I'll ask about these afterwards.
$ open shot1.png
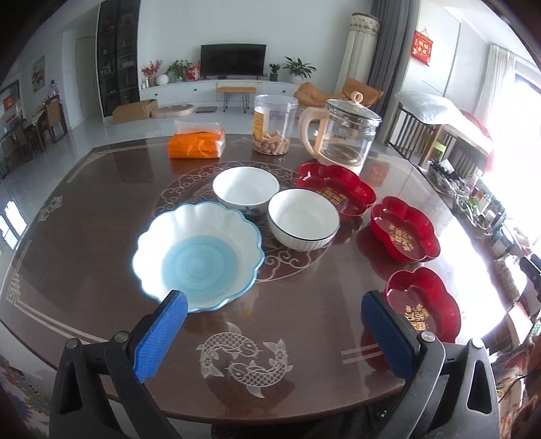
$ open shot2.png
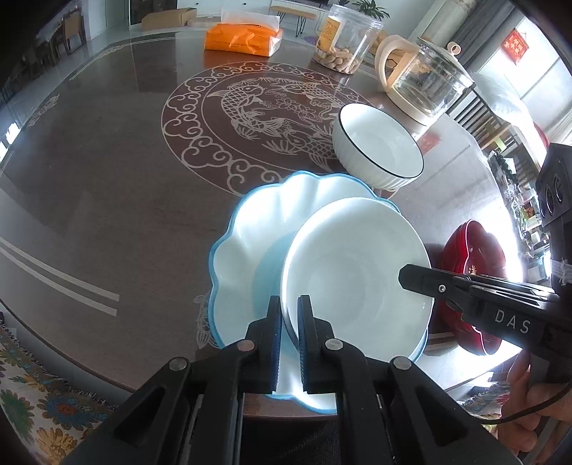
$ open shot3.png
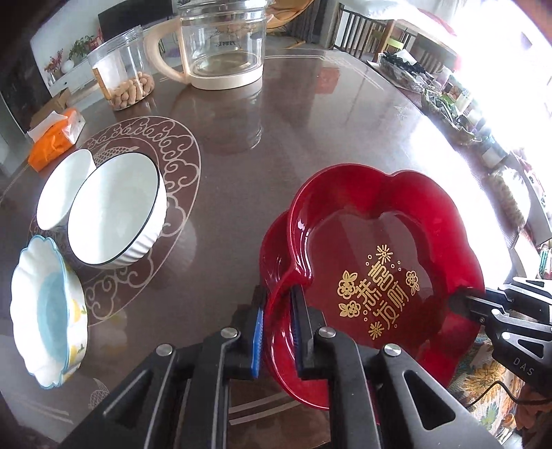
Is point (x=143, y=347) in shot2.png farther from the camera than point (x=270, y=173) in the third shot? nope
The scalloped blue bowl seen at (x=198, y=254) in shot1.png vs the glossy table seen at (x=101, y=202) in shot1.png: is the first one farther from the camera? nope
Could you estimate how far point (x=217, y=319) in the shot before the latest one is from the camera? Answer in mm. about 116 mm
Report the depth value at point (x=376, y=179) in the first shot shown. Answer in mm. about 542 mm
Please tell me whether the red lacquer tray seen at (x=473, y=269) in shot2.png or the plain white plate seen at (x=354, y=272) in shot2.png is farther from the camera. the red lacquer tray
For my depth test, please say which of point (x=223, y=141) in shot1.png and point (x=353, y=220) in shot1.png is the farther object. point (x=223, y=141) in shot1.png
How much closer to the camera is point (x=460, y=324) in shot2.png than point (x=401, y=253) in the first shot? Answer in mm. 137 mm
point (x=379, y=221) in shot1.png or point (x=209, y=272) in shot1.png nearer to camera point (x=209, y=272) in shot1.png
